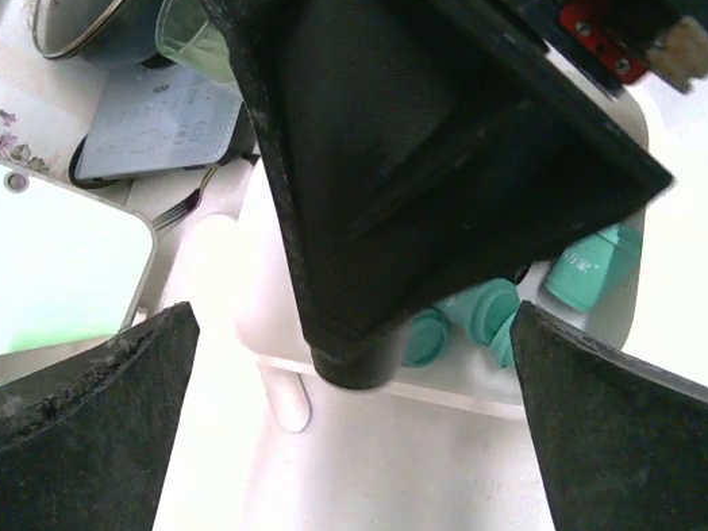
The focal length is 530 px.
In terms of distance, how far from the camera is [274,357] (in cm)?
29.6

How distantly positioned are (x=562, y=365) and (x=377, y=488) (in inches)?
8.54

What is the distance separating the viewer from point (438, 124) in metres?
0.083

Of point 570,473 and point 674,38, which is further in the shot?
point 570,473

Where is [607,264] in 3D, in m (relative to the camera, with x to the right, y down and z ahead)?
(0.113, -0.001, 0.242)

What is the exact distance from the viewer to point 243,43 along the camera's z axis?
7.6cm

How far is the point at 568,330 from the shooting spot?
12.3cm

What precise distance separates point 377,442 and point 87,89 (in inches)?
21.37

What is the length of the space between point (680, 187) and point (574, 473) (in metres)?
0.196

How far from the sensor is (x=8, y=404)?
78 mm

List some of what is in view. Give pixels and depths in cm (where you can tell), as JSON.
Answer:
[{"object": "basket", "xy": [461, 395]}, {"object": "held capsule", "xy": [353, 364], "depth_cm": 13.1}]

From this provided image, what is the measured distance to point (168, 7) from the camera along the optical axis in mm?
367

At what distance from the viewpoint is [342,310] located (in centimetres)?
11.3

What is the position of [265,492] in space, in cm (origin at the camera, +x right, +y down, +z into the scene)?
(-5.9, 15.1, 35.1)

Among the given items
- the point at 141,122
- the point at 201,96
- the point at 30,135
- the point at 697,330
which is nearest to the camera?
the point at 697,330

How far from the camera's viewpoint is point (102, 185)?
22.33 inches

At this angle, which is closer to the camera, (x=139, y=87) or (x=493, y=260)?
(x=493, y=260)

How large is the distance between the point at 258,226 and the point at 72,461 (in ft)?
0.917
